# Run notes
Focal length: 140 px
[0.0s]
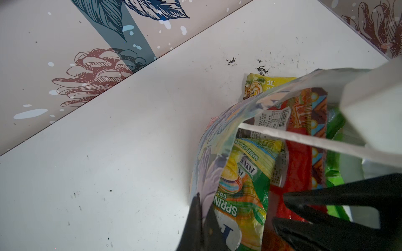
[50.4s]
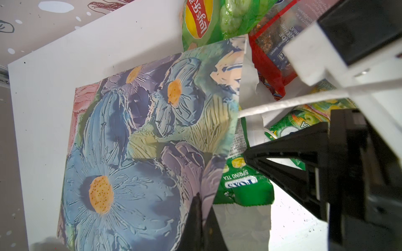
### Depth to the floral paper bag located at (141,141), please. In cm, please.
13.8 cm.

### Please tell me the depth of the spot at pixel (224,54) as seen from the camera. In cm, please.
11.6 cm.

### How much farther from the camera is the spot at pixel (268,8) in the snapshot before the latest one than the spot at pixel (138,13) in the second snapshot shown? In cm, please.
9.1 cm.

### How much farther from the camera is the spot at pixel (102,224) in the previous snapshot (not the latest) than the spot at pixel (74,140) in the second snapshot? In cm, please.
16.0 cm.

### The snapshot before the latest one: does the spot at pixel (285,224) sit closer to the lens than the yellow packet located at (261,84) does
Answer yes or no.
Yes.

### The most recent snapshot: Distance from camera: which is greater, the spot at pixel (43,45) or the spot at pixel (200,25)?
The spot at pixel (43,45).

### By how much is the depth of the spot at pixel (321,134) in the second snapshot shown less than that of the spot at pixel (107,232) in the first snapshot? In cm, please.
22.2 cm.

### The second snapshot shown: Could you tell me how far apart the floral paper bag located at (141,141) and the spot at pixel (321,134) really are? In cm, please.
15.6 cm.

